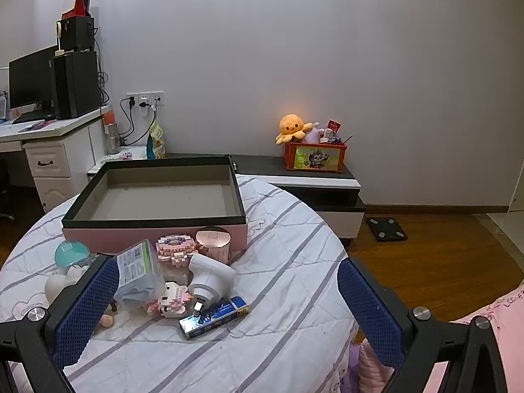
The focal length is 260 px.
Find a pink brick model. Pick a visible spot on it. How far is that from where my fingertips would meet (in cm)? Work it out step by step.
Where the fingertips would meet: pixel (228, 256), depth ≈ 12.9 cm
Pink brick model: pixel (176, 249), depth ≈ 31.1 cm
Ahead = object depth - fingertip depth = 31.1 - 12.9 = 18.2 cm
Right of the fingertips ≈ -6.2 cm
Down from the fingertips ≈ 4.3 cm
Total distance = sqrt(ahead^2 + right^2 + down^2) = sqrt(18.2^2 + (-6.2)^2 + 4.3^2) = 19.7 cm
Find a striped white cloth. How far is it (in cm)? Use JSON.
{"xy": [263, 375], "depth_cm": 20.0}
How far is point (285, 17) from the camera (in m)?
1.212
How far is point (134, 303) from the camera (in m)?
0.258
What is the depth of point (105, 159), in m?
1.407
